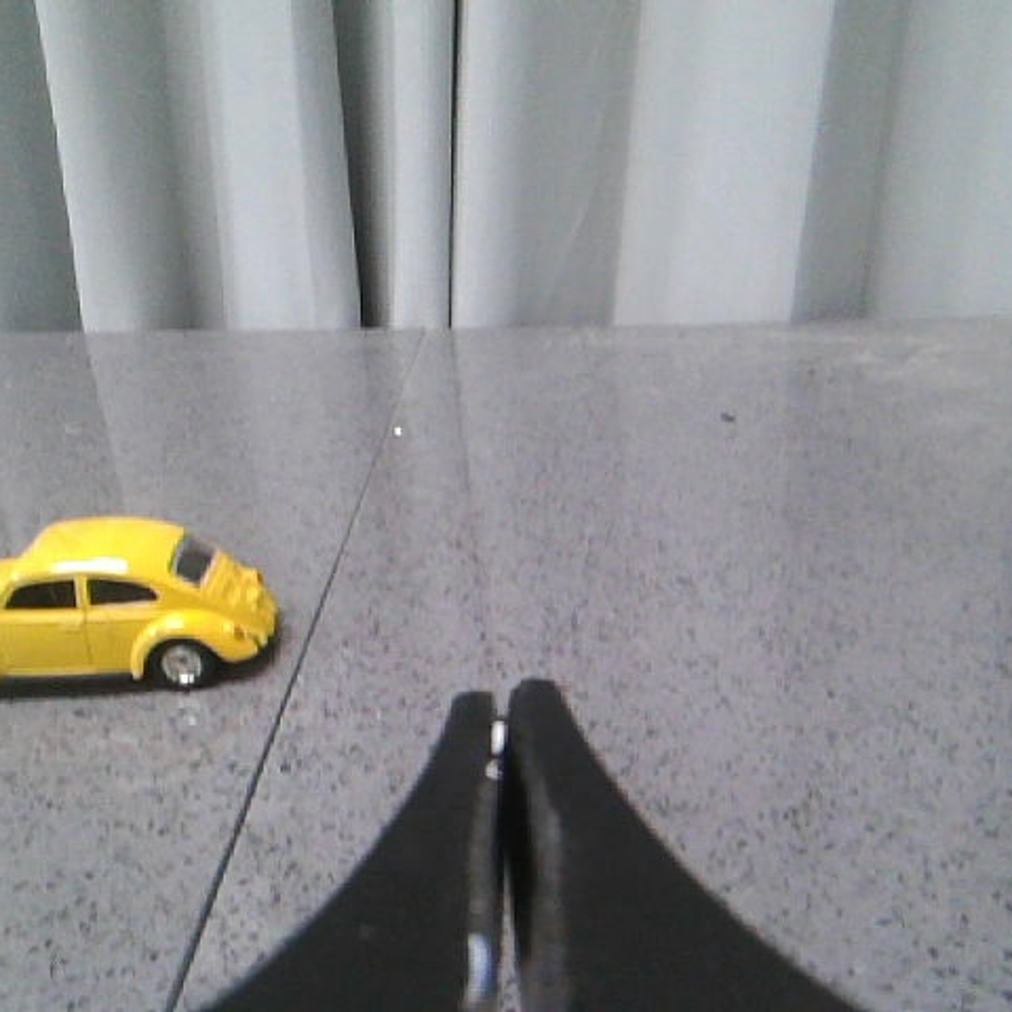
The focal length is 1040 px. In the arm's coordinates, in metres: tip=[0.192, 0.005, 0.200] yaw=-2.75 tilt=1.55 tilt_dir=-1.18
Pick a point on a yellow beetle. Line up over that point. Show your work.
Yellow beetle: at (108, 595)
Where the gripper would land: below the image
Error right in the image ≈ -0.119 m
Error up in the image ≈ 0.165 m
Image right, in the arm's axes = (cos(yaw), sin(yaw)) = (cos(-2.75), sin(-2.75)) = (-0.924, -0.382)
Image up, in the arm's axes = (-sin(yaw), cos(yaw)) = (0.382, -0.924)
Move = error right × image right + error up × image up = -0.119 × (-0.924, -0.382) + 0.165 × (0.382, -0.924) = (0.173, -0.107) m
Goal = tip + move = (0.192, 0.005) + (0.173, -0.107) = (0.365, -0.102) m
Distance to move = √(0.173² + (-0.107)²) = 0.203 m
Lined up to begin with (within 0.02 m)? 0.203 ≥ 0.02, so no
